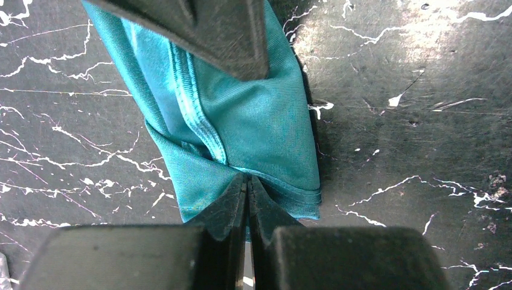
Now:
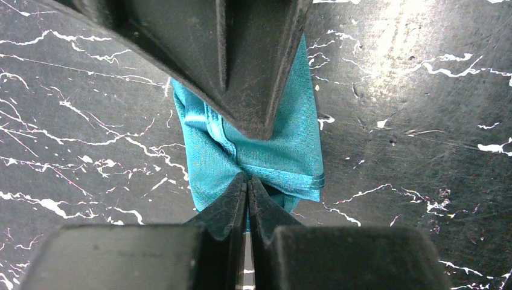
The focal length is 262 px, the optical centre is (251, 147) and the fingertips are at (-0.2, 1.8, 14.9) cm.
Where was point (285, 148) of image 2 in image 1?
[274, 150]
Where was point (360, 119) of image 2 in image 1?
[366, 100]
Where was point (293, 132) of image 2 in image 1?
[281, 129]
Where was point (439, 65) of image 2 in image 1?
[467, 8]
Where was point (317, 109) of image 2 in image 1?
[309, 96]
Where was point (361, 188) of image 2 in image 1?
[380, 184]
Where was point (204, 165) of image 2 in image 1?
[190, 180]
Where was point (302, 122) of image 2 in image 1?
[291, 116]
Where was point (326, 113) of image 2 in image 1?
[321, 99]
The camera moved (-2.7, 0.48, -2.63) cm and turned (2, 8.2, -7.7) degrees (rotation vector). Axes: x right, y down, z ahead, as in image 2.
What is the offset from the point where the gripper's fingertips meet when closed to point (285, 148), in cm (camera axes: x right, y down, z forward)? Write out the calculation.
Match in image 1: (274, 150)
Lens distortion: small
Corrected for the turn = (274, 150) rotated by (-2, -8.2, 7.7) degrees = (235, 160)
Disparity in x = 235 − 285 = -50 px
Pixels from centre = 235 − 251 = -16 px
Depth = (focal length × move right − pixels from centre × move ahead) ÷ disparity = (262 × (-2.7) − (-16) × (-2.63)) ÷ (-50) = (-707.4 − 42.08) ÷ (-50) = -749.48 ÷ (-50) = 15.0 cm
Right of the camera = (x − centre x) × depth ÷ focal length = (285 − 251) × 15.0 ÷ 262 = 1.9 cm
Down from the camera = (y − centre y) × depth ÷ focal length = (148 − 147) × 15.0 ÷ 262 = 0.1 cm
From the fingertips = (right, down, depth) − fingertips = (1.9, 0.1, 15.0) − (-0.2, 1.8, 14.9) = (2.1, -1.7, 0.1) cm
Would closing now pinch that exact spot? maybe
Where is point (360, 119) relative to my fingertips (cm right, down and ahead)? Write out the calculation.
Match in image 1: (366, 100)
Lens distortion: small
Corrected for the turn = (366, 100) rotated by (-2, -8.2, 7.7) degrees = (328, 124)
Disparity in x = 328 − 360 = -32 px
Pixels from centre = 328 − 251 = 77 px
Depth = (focal length × move right − pixels from centre × move ahead) ÷ disparity = (262 × (-2.7) − 77 × (-2.63)) ÷ (-32) = (-707.4 − (-202.51)) ÷ (-32) = -504.89 ÷ (-32) = 15.8 cm
Right of the camera = (x − centre x) × depth ÷ focal length = (360 − 251) × 15.8 ÷ 262 = 6.6 cm
Down from the camera = (y − centre y) × depth ÷ focal length = (119 − 147) × 15.8 ÷ 262 = -1.7 cm
From the fingertips = (right, down, depth) − fingertips = (6.6, -1.7, 15.8) − (-0.2, 1.8, 14.9) = (6.8, -3.5, 0.9) cm
Would closing now pinch that exact spot? no
